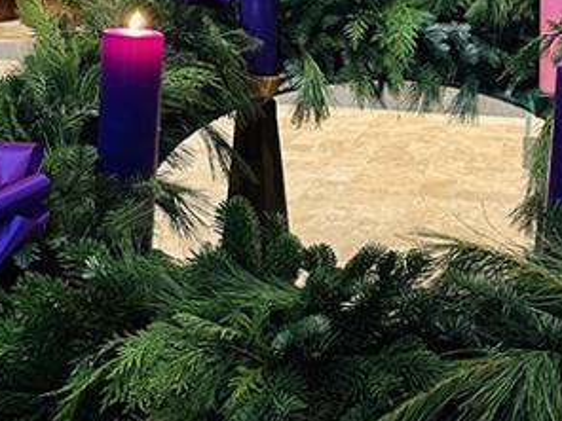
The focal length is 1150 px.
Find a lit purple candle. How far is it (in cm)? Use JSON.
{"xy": [130, 99], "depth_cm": 177.0}
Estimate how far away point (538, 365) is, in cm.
153.5
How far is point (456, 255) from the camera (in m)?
1.647
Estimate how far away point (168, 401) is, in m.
1.556
